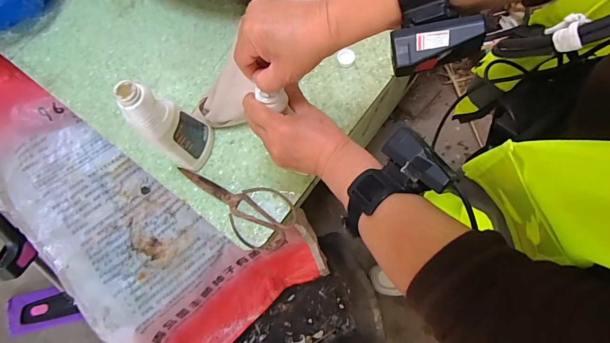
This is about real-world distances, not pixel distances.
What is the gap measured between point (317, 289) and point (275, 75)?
0.955m

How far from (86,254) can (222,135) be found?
0.538 meters

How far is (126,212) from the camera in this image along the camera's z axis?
34.82 inches

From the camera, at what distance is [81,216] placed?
86.9cm

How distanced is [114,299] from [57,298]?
1.780 ft

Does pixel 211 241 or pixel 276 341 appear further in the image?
pixel 276 341

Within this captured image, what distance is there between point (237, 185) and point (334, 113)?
206 millimetres

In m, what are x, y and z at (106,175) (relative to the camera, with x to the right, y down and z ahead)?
(-0.518, 0.012, 0.902)

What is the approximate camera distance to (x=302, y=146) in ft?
1.172

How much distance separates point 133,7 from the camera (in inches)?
26.84

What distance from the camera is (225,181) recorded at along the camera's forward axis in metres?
0.575

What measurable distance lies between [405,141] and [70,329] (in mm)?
1358

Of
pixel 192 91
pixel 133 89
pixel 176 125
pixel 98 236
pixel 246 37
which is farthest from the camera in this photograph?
pixel 98 236

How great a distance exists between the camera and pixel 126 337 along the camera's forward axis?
32.11 inches

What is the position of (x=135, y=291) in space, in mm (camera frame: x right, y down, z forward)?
(-408, 289, 829)

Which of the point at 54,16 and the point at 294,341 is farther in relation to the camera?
the point at 294,341

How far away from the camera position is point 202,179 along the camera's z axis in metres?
0.563

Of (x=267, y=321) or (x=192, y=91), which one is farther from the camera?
(x=267, y=321)

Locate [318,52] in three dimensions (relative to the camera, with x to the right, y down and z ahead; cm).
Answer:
(1.2, -10.6, 30.7)

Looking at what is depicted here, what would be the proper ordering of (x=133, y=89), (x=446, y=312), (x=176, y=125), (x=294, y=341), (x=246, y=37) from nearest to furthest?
(x=446, y=312) < (x=246, y=37) < (x=133, y=89) < (x=176, y=125) < (x=294, y=341)

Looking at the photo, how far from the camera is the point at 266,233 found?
0.546 m

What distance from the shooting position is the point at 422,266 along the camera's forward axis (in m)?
0.249

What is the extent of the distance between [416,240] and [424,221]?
0.023 meters
